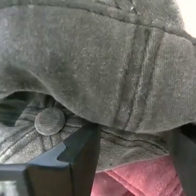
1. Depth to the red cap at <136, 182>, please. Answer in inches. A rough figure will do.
4 inches
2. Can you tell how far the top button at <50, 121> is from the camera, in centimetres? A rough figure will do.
10 centimetres
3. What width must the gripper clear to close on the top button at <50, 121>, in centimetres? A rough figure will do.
2 centimetres
